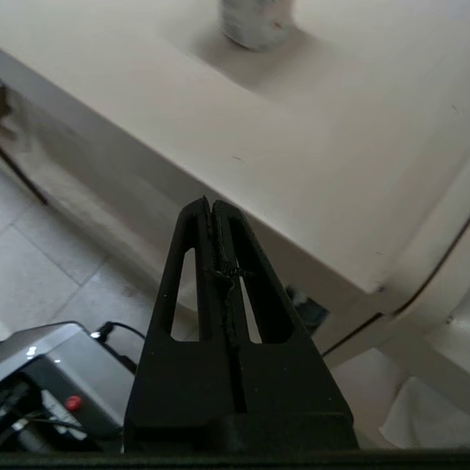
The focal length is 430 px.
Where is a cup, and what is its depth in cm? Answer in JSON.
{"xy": [256, 25], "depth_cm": 26.7}
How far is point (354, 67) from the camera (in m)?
0.278
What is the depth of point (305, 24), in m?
0.301
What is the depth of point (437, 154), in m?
0.242
